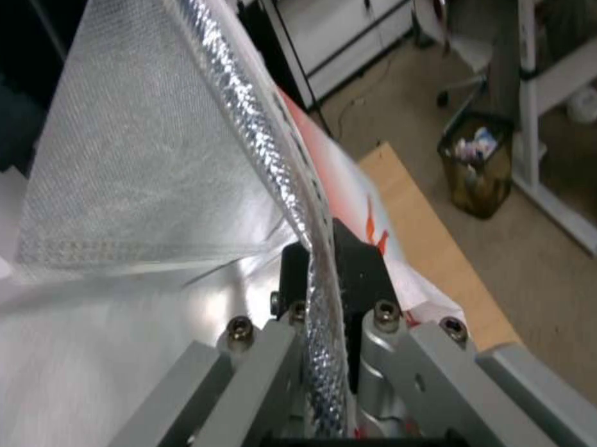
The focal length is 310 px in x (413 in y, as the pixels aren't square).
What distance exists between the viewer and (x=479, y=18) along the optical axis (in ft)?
4.235

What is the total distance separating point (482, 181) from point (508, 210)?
6.39 inches

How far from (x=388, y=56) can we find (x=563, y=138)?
156.4 centimetres

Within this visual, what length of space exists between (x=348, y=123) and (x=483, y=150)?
4.093 feet

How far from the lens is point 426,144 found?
71.60 inches

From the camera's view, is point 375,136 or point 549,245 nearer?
point 549,245

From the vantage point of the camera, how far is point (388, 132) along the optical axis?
2075 millimetres

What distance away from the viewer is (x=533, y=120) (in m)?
1.137

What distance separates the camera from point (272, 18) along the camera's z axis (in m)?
2.428

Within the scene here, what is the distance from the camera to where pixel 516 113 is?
1314 millimetres

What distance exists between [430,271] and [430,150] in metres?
1.433

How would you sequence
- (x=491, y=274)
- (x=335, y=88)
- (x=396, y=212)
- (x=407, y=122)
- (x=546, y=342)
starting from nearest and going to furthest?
(x=396, y=212), (x=546, y=342), (x=491, y=274), (x=407, y=122), (x=335, y=88)

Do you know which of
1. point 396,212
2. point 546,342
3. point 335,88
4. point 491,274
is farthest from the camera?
point 335,88

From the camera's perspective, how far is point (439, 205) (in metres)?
1.516

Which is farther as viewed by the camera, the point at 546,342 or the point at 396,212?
the point at 546,342

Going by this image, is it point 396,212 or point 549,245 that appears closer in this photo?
point 396,212

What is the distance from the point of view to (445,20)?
4.394 ft

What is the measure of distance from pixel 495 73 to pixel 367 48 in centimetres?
151.6

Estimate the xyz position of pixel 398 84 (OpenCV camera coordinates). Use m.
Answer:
(0.757, -0.793, 2.350)

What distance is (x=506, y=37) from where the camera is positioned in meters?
1.217

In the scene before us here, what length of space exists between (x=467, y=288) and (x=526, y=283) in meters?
0.896

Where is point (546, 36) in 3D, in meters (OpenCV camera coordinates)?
(0.878, -0.498, 1.091)

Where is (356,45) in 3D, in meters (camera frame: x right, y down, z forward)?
(0.492, -1.130, 2.625)
